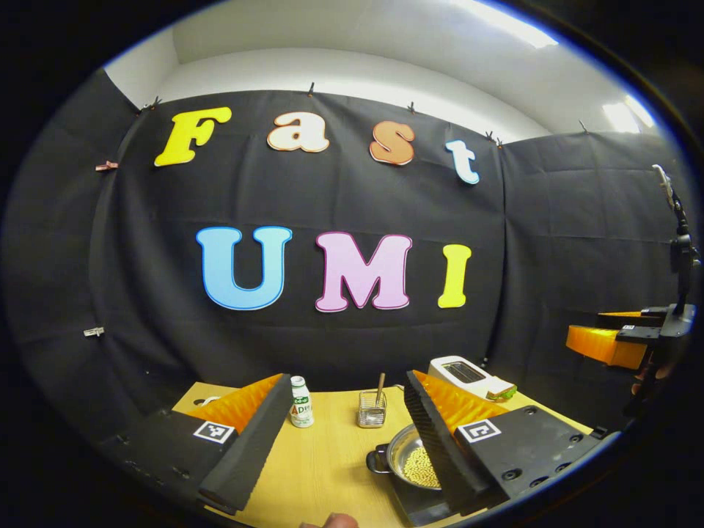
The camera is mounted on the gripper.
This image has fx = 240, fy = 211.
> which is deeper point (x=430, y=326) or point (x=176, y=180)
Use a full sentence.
From the camera's viewpoint, the farther of point (x=430, y=326) and point (x=176, y=180) is point (x=430, y=326).
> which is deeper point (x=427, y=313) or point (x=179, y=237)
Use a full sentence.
From the camera's viewpoint, the farther of point (x=427, y=313) and point (x=179, y=237) is point (x=427, y=313).
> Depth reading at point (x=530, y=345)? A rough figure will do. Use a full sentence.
The camera sees point (x=530, y=345) at a depth of 78 cm.
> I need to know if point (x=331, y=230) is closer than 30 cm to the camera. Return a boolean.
False
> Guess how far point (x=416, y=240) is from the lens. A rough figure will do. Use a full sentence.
The camera sees point (x=416, y=240) at a depth of 87 cm.
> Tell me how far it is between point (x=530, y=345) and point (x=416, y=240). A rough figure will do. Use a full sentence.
In the real scene, point (x=530, y=345) and point (x=416, y=240) are separated by 77 cm, point to point.
